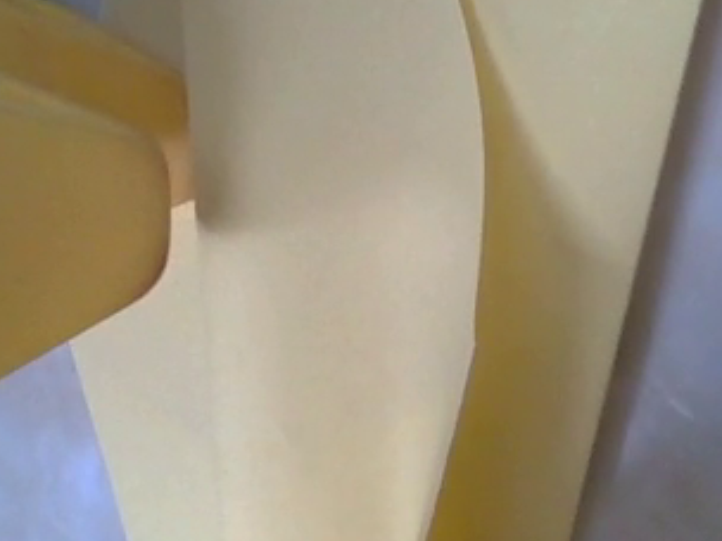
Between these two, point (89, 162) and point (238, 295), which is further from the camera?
point (238, 295)

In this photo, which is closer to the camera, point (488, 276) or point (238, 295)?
point (488, 276)

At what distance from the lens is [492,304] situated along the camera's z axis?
3.57 inches

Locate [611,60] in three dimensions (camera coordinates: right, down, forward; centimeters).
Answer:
(2.2, -1.8, 8.1)

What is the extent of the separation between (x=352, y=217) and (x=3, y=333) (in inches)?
1.50

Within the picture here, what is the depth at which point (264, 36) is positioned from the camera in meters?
0.110

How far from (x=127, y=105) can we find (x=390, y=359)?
5.0cm

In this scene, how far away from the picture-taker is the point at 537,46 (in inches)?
3.41

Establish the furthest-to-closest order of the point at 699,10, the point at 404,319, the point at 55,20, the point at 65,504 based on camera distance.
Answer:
the point at 65,504 > the point at 55,20 > the point at 404,319 > the point at 699,10

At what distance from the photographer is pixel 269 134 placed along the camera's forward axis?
0.362 feet

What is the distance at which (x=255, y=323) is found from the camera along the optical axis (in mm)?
115

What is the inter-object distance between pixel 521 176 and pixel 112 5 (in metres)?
0.078

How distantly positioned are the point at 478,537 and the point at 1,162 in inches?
2.25

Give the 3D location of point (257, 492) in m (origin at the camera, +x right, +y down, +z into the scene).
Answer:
(-0.013, 0.028, 0.118)

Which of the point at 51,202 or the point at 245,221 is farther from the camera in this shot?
the point at 245,221

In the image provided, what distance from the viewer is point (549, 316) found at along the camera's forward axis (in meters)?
0.087

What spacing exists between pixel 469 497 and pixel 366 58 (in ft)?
0.153

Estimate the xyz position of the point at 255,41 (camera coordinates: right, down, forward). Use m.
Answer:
(-0.012, -0.027, 0.111)

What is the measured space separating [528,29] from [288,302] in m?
0.043

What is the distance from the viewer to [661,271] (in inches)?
3.14

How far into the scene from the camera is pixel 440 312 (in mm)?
94

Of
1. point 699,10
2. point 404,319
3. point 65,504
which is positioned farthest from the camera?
point 65,504

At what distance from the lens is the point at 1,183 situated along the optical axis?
0.077 metres
